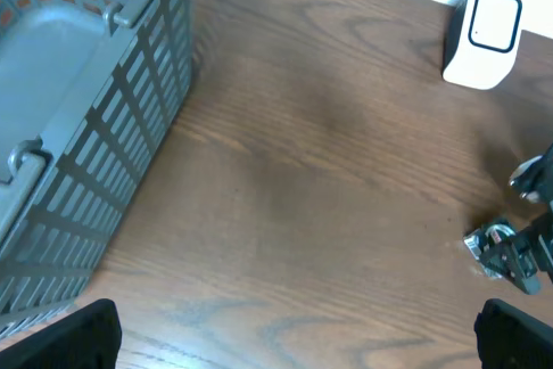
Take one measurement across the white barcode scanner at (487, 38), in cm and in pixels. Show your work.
Physical size ≈ 9.9 cm
Opposite edges: (449, 30), (516, 45)
Size in the image = √((516 - 449)² + (45 - 30)²) = 69 px
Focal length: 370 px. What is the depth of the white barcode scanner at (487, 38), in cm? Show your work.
Depth = focal length × physical size / size in the image = 370 × 9.9 / 69 = 53.1 cm
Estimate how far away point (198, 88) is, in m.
0.524
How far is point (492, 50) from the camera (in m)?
0.529
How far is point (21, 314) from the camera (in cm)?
29.4
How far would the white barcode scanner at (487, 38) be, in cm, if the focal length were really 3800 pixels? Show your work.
Depth = focal length × physical size / size in the image = 3800 × 9.9 / 69 = 545.2 cm
